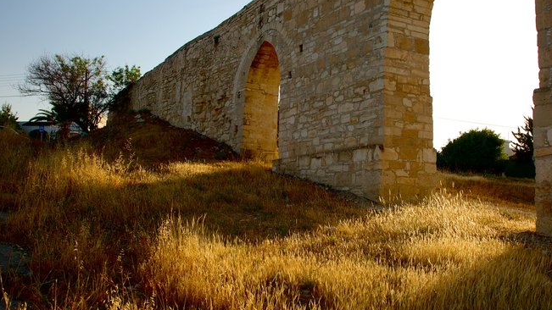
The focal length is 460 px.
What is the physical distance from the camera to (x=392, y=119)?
28.0ft

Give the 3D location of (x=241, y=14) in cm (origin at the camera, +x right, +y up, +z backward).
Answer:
(-109, 446, -1466)

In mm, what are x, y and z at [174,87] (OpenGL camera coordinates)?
(-4174, 2800, -19362)

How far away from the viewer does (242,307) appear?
2886 millimetres

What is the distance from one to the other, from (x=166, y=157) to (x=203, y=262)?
10.1 meters

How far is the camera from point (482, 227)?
20.2ft

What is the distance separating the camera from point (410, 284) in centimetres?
340

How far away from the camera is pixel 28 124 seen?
33010mm

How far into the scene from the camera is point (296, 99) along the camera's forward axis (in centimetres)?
1121

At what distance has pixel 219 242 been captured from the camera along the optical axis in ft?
15.1

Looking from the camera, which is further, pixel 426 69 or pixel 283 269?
pixel 426 69

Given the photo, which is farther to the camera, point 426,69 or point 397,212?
point 426,69

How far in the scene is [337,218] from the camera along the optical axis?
22.5 feet

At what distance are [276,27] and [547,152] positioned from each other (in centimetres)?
829

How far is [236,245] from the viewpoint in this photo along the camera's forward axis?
4.83 m

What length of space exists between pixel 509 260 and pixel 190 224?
3.55m

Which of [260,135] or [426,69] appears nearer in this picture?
[426,69]

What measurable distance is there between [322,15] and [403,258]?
7423mm

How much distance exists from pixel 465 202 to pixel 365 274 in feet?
14.7

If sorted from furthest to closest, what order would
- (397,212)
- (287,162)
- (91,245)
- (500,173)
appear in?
(500,173)
(287,162)
(397,212)
(91,245)

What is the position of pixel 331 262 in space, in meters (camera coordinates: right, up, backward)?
(0.49, -0.93, -4.06)

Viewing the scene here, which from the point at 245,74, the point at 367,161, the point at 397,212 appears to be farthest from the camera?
the point at 245,74

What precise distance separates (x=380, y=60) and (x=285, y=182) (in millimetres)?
3185
